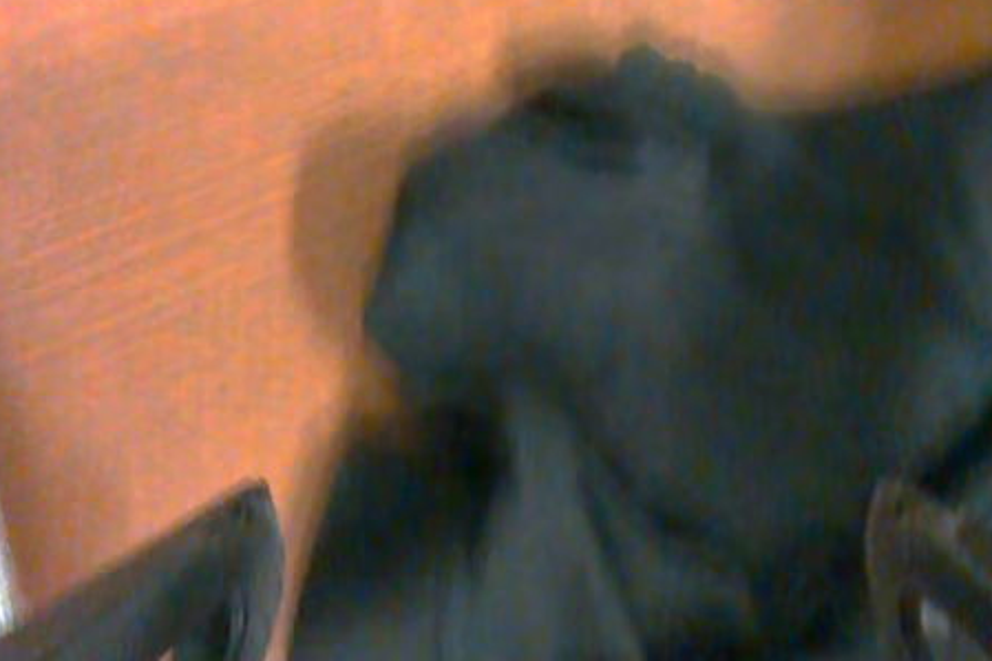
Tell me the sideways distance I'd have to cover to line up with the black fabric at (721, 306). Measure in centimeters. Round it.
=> 6 to the right
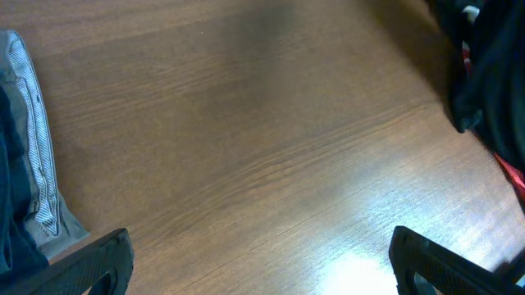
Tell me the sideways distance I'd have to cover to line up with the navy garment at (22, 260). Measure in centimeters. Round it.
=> 21 to the left
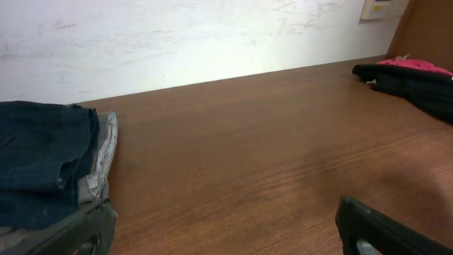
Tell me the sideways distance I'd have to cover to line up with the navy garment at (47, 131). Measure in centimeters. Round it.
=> 26 to the left
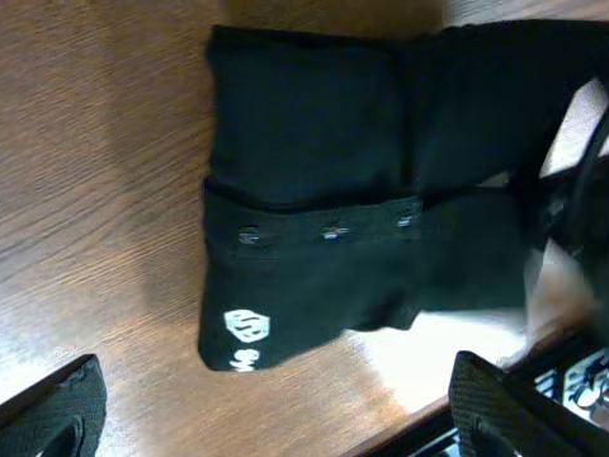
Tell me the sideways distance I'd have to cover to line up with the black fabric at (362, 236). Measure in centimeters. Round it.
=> 4 to the right
